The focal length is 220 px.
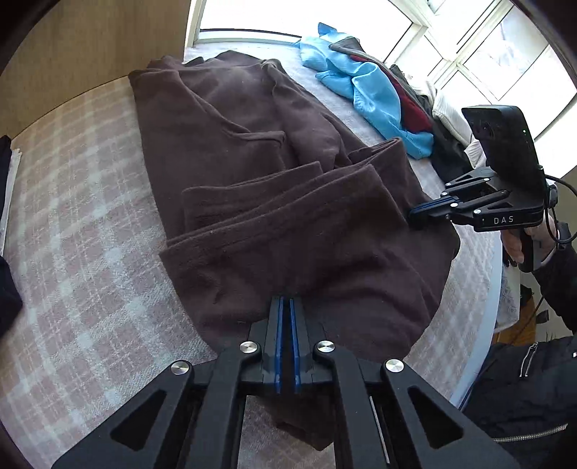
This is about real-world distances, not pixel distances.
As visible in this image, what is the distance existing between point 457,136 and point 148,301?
1.719 ft

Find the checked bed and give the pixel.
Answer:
(72, 223)

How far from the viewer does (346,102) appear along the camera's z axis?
304 millimetres

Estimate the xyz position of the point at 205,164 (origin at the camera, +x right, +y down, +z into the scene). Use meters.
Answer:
(-0.056, -0.055, 0.141)

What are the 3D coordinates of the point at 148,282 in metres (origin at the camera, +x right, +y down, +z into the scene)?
(-0.089, 0.025, 0.122)

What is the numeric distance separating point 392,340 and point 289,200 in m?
0.110

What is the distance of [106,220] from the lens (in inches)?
4.85

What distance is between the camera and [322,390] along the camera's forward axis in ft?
0.206

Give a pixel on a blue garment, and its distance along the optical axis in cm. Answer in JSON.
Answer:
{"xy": [375, 90], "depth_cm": 27.0}

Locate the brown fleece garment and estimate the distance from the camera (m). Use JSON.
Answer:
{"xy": [288, 202], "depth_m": 0.128}

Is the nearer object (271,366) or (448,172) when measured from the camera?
(271,366)

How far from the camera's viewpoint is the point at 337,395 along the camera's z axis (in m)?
0.053

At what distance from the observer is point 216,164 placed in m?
0.142

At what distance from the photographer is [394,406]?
1.87 inches

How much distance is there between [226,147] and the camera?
0.147 meters

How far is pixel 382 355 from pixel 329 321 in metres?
0.045

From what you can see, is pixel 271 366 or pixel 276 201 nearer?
pixel 271 366

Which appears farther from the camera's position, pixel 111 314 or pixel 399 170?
pixel 399 170

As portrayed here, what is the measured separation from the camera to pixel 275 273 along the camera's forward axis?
123 mm

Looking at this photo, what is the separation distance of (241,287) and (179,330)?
51 millimetres
